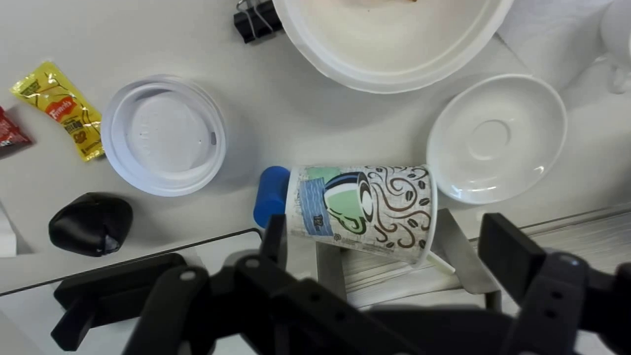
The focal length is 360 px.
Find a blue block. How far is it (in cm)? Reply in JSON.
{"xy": [271, 195], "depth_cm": 28.5}
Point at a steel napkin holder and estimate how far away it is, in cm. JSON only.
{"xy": [466, 256], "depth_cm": 31.1}
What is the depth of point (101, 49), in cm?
27.9
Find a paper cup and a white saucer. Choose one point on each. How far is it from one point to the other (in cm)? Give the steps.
Paper cup: at (362, 211), depth: about 26.8 cm
White saucer: at (497, 139), depth: about 33.2 cm
Gap across the image: about 14.5 cm
Depth gap = 33.2 - 26.8 = 6.4 cm
Total distance = sqrt(gap across the image^2 + depth gap^2) = sqrt(14.5^2 + 6.4^2) = 15.8 cm
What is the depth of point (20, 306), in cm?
39.0
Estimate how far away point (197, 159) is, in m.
0.302
